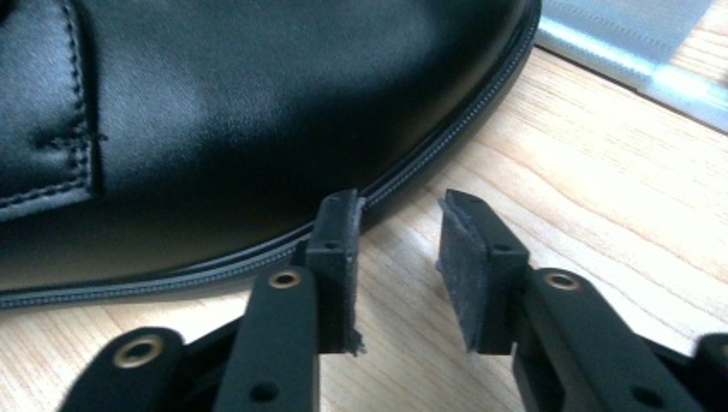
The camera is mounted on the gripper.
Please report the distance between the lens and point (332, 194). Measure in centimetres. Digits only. 9.5
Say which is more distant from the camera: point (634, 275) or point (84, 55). point (634, 275)
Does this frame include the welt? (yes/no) yes
